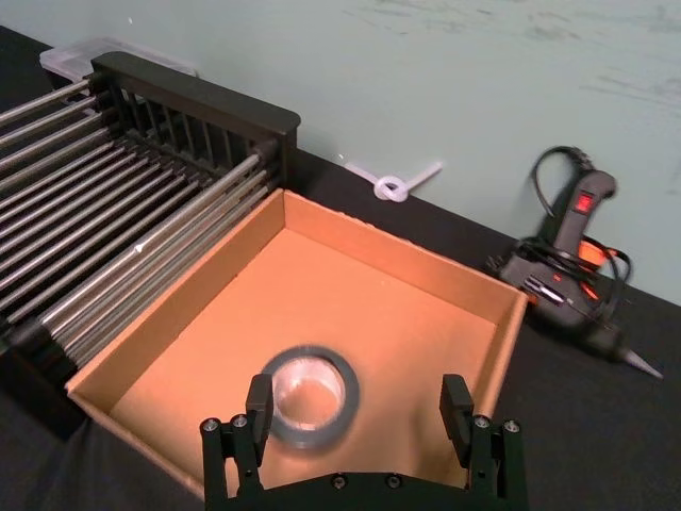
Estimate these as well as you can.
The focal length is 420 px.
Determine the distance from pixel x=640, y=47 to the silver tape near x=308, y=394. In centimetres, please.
28.2 cm
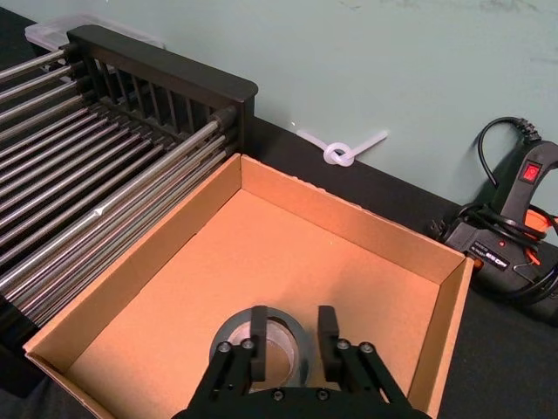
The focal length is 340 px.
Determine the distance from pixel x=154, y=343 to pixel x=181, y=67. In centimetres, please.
22.3 cm
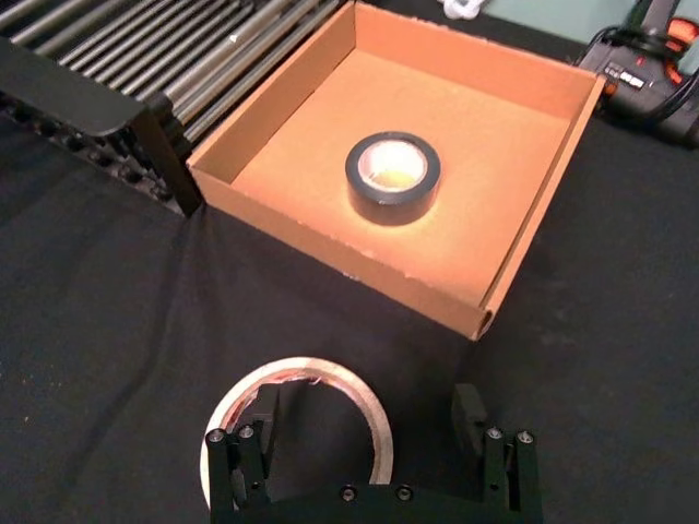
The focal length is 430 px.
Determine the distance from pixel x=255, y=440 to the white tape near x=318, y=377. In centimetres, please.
8.3 cm
